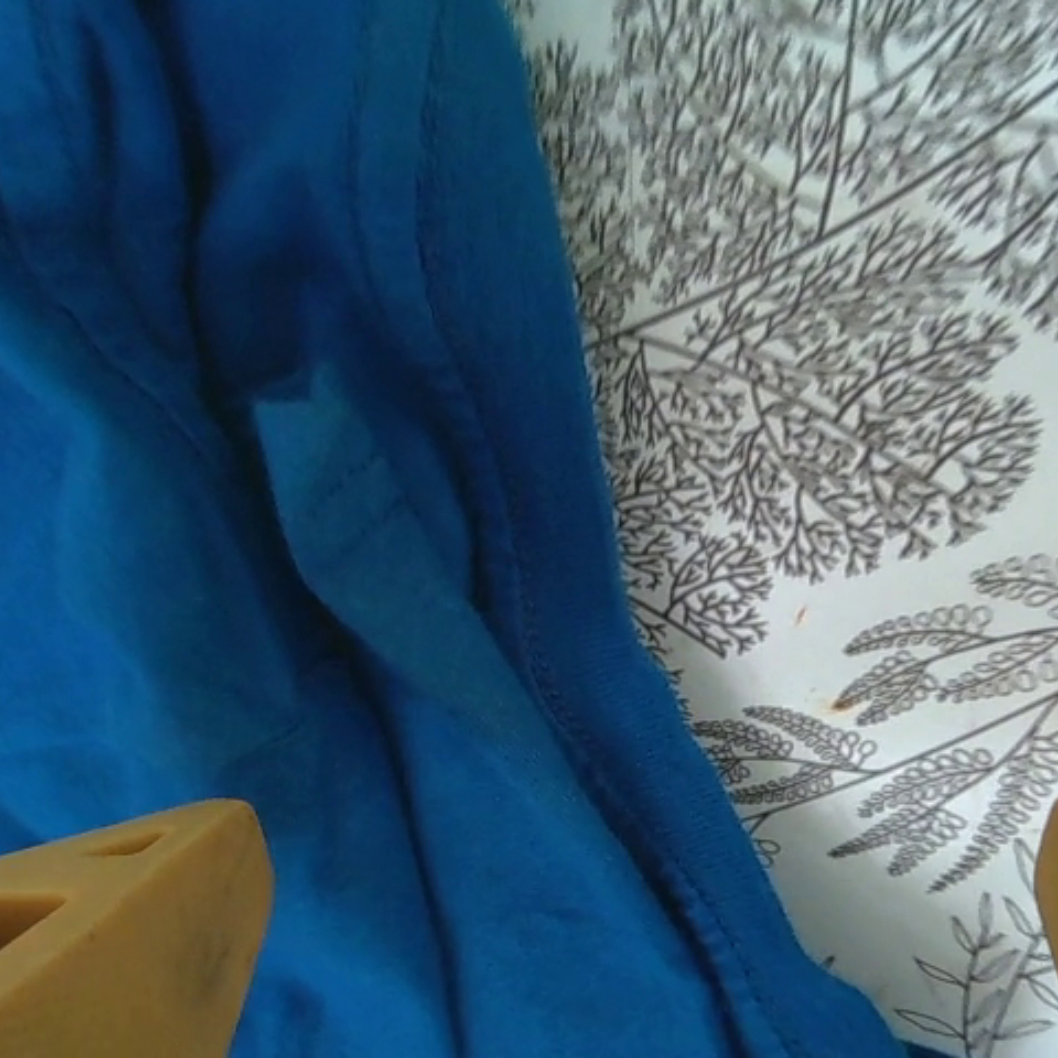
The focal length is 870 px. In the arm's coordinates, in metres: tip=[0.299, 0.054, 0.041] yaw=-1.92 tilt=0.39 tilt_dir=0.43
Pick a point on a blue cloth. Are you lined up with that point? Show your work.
Blue cloth: at (272, 380)
Spot straight below the gripper: (701, 752)
Gap right in the picture ≈ -0.053 m
Gap up in the picture ≈ 0.049 m
Picture right, in the arm's axes = (cos(yaw), sin(yaw)) = (cos(-1.92), sin(-1.92)) = (-0.342, -0.940)
Picture up, in the arm's axes = (-sin(yaw), cos(yaw)) = (0.940, -0.342)
Move = gap right × picture right + gap up × picture up = -0.053 × (-0.342, -0.940) + 0.049 × (0.940, -0.342) = (0.064, 0.033) m
New position = tip + move = (0.299, 0.054) + (0.064, 0.033) = (0.363, 0.087) m
Distance to move = √(0.064² + 0.033²) = 0.072 m
Lined up (within 0.02 m)? 0.072 ≥ 0.02, so no
